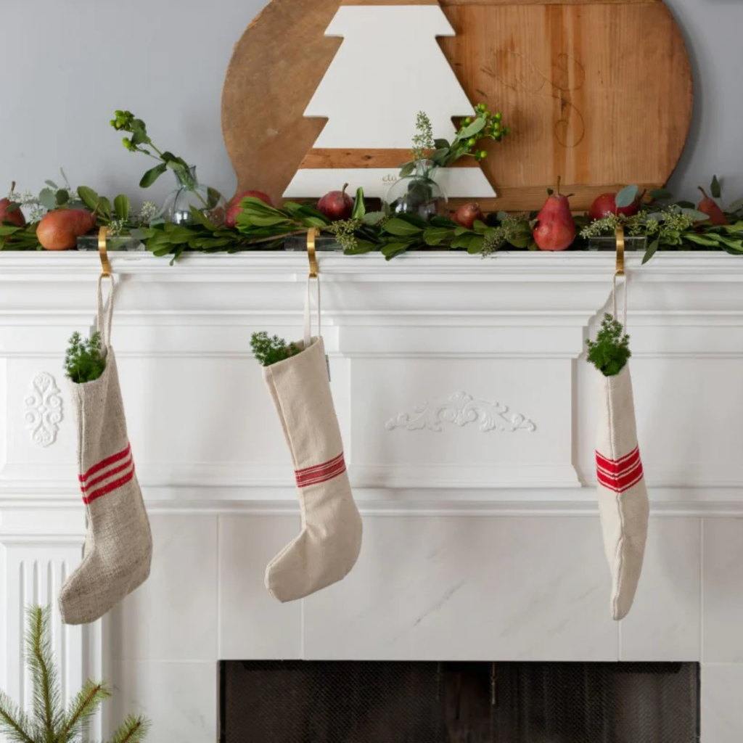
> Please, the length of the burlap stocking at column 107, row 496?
Roughly 50 centimetres
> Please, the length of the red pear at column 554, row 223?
Roughly 10 centimetres
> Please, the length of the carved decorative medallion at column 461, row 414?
Roughly 23 centimetres
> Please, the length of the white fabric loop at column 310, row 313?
Roughly 11 centimetres
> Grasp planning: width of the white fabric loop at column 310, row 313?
Roughly 2 centimetres
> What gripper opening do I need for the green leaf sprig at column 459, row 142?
Roughly 9 centimetres
